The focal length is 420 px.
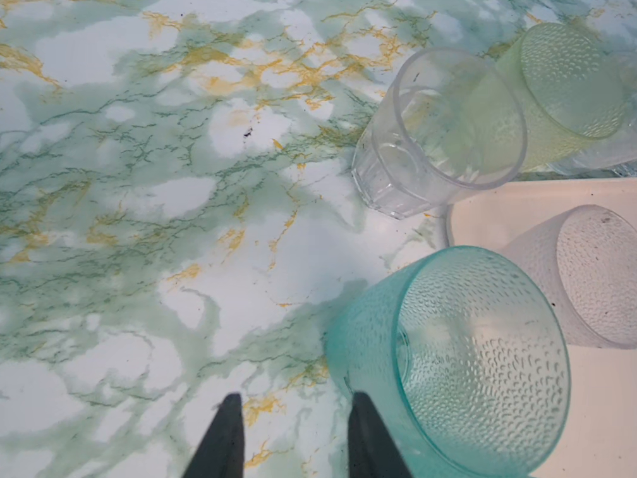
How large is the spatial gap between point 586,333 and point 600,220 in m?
0.06

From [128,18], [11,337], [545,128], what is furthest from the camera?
[128,18]

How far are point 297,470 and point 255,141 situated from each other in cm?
18.9

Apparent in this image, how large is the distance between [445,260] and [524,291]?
0.04 metres

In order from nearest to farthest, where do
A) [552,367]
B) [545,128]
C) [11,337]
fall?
[552,367] < [11,337] < [545,128]

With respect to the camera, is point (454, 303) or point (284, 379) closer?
point (454, 303)

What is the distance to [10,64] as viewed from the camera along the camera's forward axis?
9.83 inches

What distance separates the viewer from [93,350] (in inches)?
9.33

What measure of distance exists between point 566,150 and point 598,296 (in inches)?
3.25

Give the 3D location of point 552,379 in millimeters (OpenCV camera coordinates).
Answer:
(97, 53, 193)

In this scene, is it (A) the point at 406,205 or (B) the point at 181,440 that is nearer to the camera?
(B) the point at 181,440

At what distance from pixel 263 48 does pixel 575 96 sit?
0.21 m

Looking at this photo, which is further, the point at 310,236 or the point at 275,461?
the point at 310,236

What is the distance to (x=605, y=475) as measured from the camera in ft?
1.03

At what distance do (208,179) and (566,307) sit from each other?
0.22m

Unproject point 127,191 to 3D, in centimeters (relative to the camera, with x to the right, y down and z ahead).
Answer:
(-12.0, -2.9, 25.8)

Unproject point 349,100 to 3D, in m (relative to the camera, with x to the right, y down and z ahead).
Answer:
(0.024, -0.102, 0.323)

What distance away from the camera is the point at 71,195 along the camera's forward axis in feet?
0.81

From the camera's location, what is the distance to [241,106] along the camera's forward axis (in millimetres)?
294

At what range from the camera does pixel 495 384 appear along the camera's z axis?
0.22 metres

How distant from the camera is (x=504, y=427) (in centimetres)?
20.3

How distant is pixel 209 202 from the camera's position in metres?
0.27

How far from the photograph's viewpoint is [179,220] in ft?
0.87
